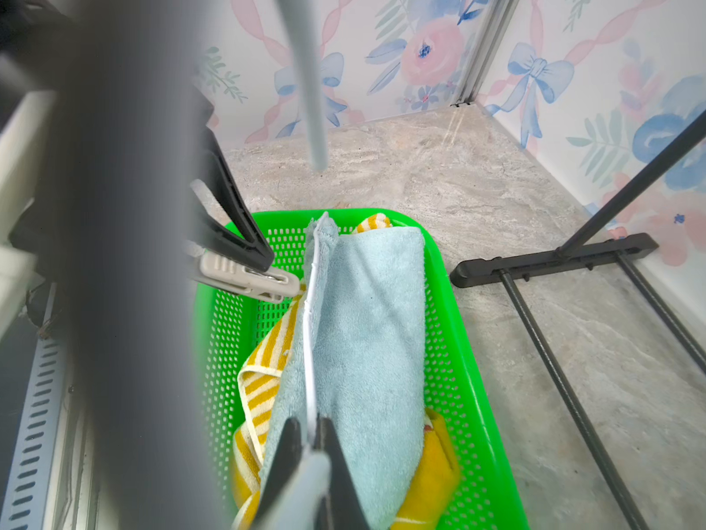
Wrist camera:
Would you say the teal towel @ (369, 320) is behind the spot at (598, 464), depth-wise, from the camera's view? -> No.
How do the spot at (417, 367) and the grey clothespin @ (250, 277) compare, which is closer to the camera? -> The grey clothespin @ (250, 277).
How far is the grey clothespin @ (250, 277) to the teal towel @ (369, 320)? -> Roughly 15.6cm.
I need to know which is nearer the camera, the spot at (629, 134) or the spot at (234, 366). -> The spot at (234, 366).
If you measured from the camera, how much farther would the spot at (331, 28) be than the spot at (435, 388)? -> Roughly 22.8cm.
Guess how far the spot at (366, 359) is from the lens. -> Roughly 27.8cm.
